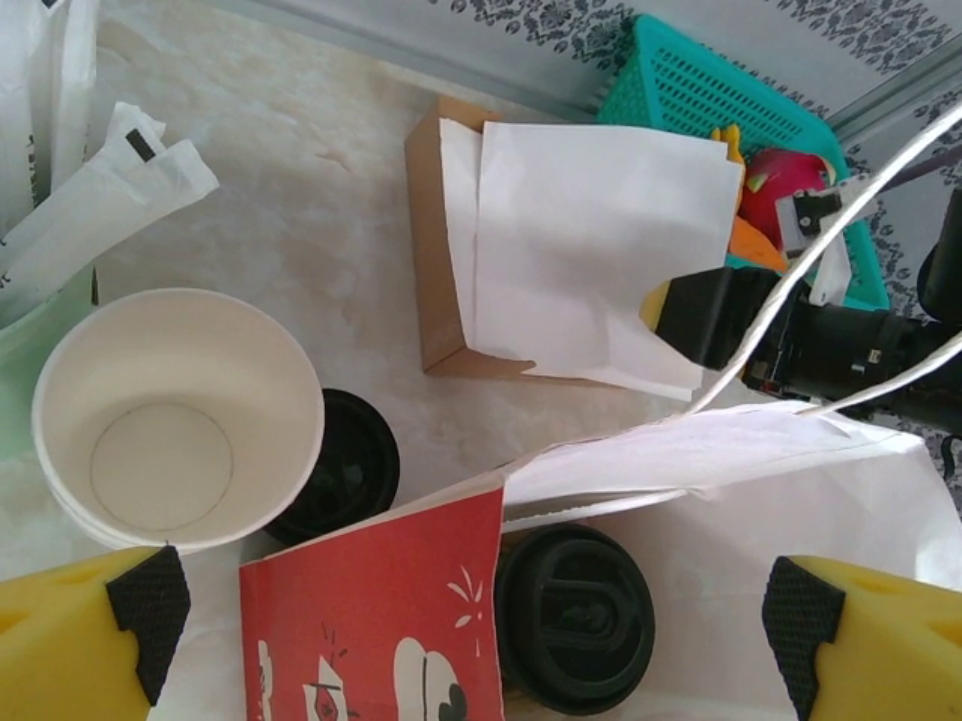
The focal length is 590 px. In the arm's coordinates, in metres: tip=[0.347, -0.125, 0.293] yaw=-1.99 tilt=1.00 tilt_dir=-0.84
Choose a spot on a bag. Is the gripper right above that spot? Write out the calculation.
Bag: pixel (378, 603)
Spot straight below the gripper: (188, 609)
Offset right in the picture ~ 0.027 m
Offset up in the picture ~ 0.000 m
Picture right, in the arm's axes = (cos(yaw), sin(yaw)) = (cos(-1.99), sin(-1.99)) = (-0.407, -0.913)
Picture up, in the arm's axes = (-sin(yaw), cos(yaw)) = (0.913, -0.407)
Move = offset right * picture right + offset up * picture up = 0.027 * (-0.407, -0.913) + 0.000 * (0.913, -0.407) = (-0.011, -0.025) m
Goal = tip + move = (0.347, -0.125) + (-0.011, -0.025) = (0.336, -0.150) m
Length of the move = sqrt((-0.011)**2 + (-0.025)**2) = 0.027 m
Lined up (within 0.02 m)? 0.027 >= 0.02, so no
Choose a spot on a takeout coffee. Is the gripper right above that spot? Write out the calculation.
Takeout coffee: pixel (574, 616)
Spot straight below the gripper: (188, 609)
Offset right in the picture ~ 0.158 m
Offset up in the picture ~ -0.002 m
Picture right, in the arm's axes = (cos(yaw), sin(yaw)) = (cos(-1.99), sin(-1.99)) = (-0.407, -0.913)
Picture up, in the arm's axes = (-sin(yaw), cos(yaw)) = (0.913, -0.407)
Move = offset right * picture right + offset up * picture up = 0.158 * (-0.407, -0.913) + (-0.002) * (0.913, -0.407) = (-0.066, -0.143) m
Goal = tip + move = (0.347, -0.125) + (-0.066, -0.143) = (0.281, -0.268) m
Length of the move = sqrt((-0.066)**2 + (-0.143)**2) = 0.157 m
Lined up (within 0.02 m)? 0.157 >= 0.02, so no
